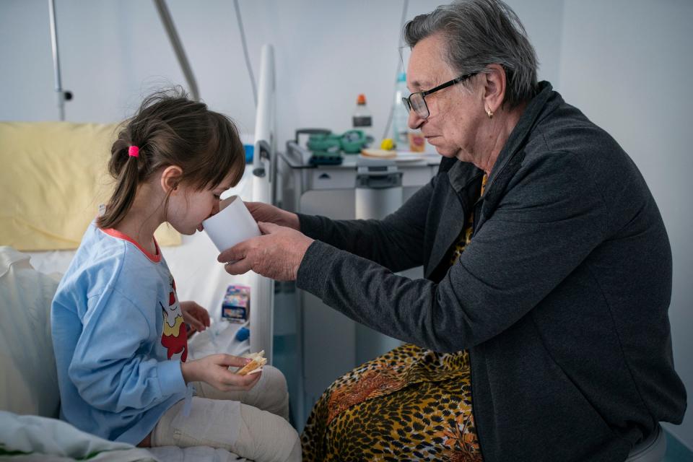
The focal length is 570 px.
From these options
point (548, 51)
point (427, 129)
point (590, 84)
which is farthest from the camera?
point (548, 51)

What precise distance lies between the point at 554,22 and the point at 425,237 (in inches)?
63.5

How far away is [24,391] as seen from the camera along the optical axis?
2.96 feet

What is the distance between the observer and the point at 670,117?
1.60 metres

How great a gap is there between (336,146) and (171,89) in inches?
36.7

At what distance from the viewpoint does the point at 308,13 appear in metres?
2.40

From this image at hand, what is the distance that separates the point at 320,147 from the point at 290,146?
0.48ft

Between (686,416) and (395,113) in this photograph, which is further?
(395,113)

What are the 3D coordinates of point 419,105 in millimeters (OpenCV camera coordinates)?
(145, -250, 1123)

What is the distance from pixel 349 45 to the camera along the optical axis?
2.47 m

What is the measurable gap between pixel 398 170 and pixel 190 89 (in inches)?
32.4

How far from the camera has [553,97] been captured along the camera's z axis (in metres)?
1.08

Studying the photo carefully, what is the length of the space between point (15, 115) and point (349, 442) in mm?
1930

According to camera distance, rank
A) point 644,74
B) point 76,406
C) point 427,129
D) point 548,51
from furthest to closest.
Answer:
point 548,51 → point 644,74 → point 427,129 → point 76,406

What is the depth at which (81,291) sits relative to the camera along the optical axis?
0.90 metres

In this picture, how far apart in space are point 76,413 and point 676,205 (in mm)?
1582

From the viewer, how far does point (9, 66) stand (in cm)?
217

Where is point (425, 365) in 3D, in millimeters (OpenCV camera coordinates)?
(174, 296, 1248)

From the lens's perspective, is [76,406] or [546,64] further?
[546,64]

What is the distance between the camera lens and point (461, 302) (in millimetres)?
925

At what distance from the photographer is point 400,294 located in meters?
0.97

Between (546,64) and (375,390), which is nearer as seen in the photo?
(375,390)

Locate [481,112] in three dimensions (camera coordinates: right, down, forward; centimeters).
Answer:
(26, -22, 108)
